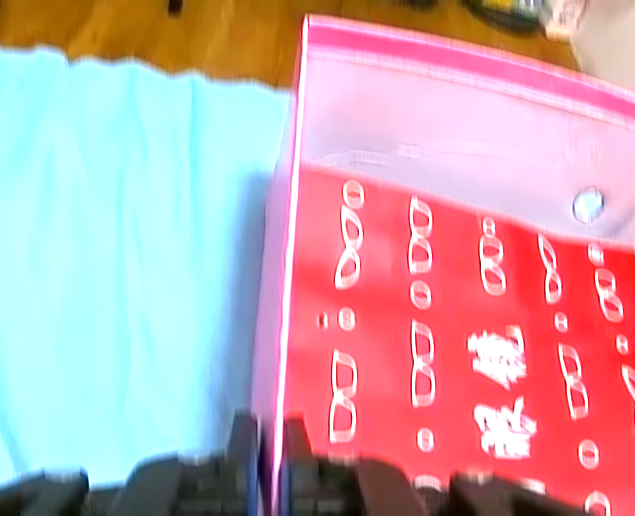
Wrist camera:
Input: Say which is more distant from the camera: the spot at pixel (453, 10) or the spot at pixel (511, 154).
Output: spot at pixel (453, 10)
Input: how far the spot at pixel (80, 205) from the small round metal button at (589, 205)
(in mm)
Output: 261
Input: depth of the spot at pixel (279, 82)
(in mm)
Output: 1099
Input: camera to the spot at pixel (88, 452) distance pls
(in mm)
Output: 211
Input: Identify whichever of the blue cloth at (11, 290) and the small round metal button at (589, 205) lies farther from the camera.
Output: small round metal button
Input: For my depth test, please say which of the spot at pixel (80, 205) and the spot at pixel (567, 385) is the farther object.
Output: spot at pixel (80, 205)
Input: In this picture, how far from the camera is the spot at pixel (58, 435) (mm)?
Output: 212
